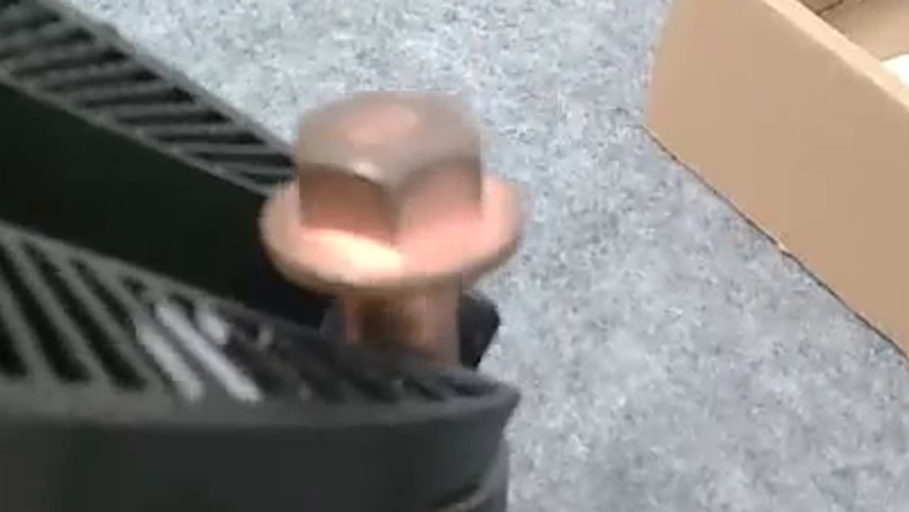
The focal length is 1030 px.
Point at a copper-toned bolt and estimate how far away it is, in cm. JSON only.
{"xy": [388, 223], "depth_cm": 8.9}
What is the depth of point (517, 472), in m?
0.267
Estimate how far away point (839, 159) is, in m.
0.284
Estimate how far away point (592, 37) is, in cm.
36.4
